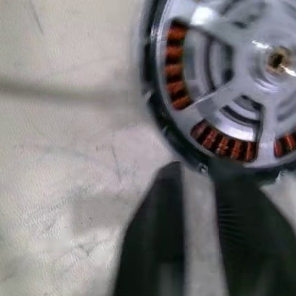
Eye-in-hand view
The camera sees pixel (119, 134) at a depth of 11.9 centimeters.
The range from the camera to the spoked rotor near (270, 63) is 10.5 centimeters.
Pixel (180, 17) is more remote from the camera than pixel (121, 245) by 3.6 centimeters.
The camera is separated from pixel (96, 58) by 11.3 centimeters.
